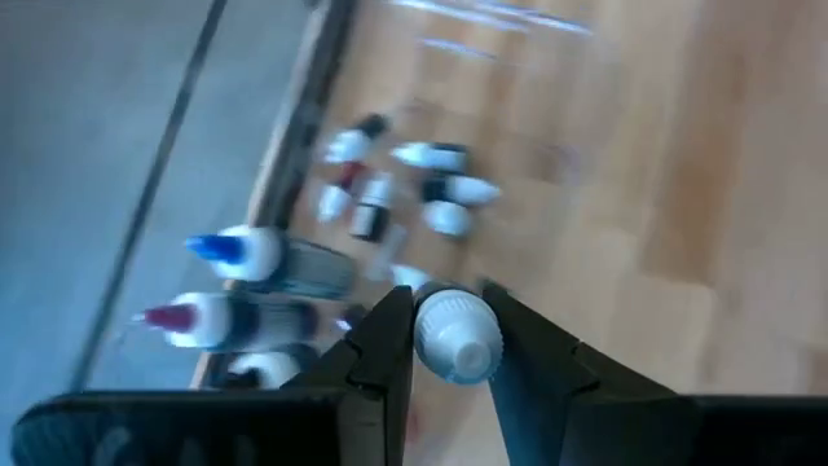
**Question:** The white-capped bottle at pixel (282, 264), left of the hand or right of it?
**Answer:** Left.

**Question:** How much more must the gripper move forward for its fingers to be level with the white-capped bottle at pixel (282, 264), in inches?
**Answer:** Around 4.0 inches.

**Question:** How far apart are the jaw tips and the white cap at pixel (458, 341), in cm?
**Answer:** Around 3.3 centimetres.

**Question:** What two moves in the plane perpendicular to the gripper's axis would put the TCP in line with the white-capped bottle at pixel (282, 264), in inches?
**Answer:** 3.1 inches left, 1.3 inches down.

